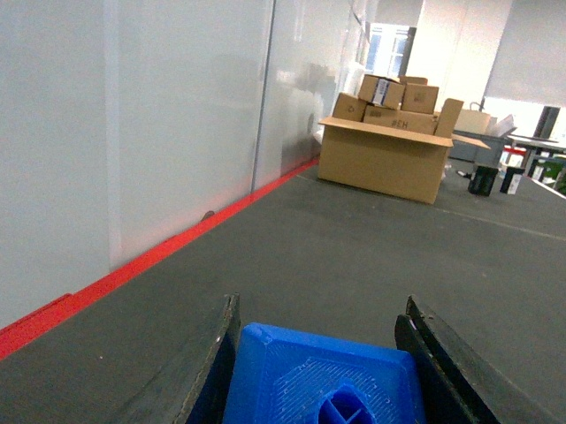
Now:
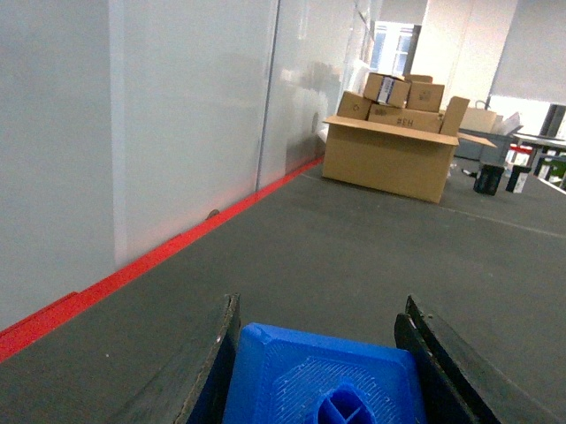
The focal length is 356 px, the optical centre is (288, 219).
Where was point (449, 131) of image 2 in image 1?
[444, 132]
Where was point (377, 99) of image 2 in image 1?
[372, 100]
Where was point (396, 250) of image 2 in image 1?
[391, 251]
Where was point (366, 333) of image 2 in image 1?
[361, 333]
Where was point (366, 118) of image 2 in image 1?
[361, 120]
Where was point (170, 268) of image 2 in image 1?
[165, 270]
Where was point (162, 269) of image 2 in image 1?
[157, 270]
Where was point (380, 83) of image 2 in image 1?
[375, 85]
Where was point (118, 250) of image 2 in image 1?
[113, 251]
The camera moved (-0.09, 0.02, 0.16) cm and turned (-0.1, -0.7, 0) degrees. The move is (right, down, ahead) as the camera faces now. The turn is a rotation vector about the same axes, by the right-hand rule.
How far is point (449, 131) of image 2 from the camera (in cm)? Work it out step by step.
Same point in image 1: (444, 132)
Lens distortion: small
Corrected for the turn = (444, 132) rotated by (0.1, 0.7, 0) degrees = (449, 131)
Parallax in x = 449 - 449 = 0 px, too small to triangulate
Estimated depth ≈ 126.3 cm
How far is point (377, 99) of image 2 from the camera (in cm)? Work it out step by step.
Same point in image 1: (372, 100)
Lens distortion: small
Corrected for the turn = (372, 100) rotated by (0.1, 0.7, 0) degrees = (377, 99)
Parallax in x = 377 - 377 = 0 px, too small to triangulate
Estimated depth ≈ 130.7 cm
